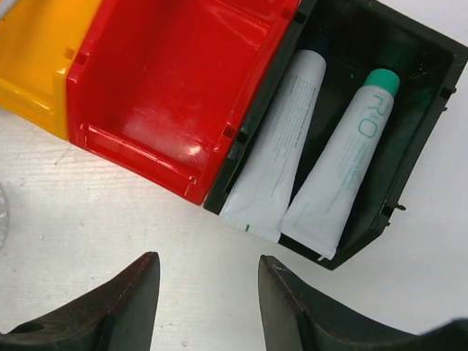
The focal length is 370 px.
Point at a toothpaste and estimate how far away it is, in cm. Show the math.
Location: (315, 218)
Edges: (305, 245), (373, 72)
Size in pixels = sqrt((373 - 305)**2 + (245 - 72)**2) = 186 px
True size ~ 15.7 cm
Distance from the camera = focal length * true size / size in pixels = 370 * 15.7 / 186 = 31.2 cm
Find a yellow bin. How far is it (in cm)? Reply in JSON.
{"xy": [18, 69], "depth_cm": 31.8}
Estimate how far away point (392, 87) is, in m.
0.30
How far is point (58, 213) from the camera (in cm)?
33.1
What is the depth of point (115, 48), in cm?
26.6
